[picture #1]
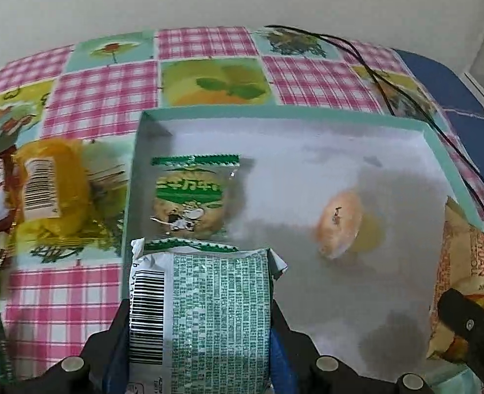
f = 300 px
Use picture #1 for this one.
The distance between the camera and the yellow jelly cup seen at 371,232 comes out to 19 centimetres.
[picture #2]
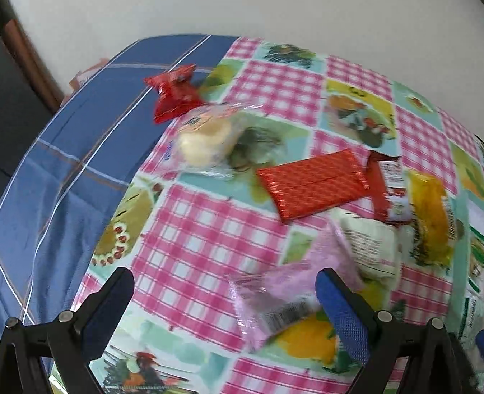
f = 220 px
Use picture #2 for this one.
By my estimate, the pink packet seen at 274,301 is 13 centimetres from the camera.
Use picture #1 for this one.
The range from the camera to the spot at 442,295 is 14 centimetres.
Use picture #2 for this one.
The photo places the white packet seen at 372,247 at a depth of 16 centimetres.
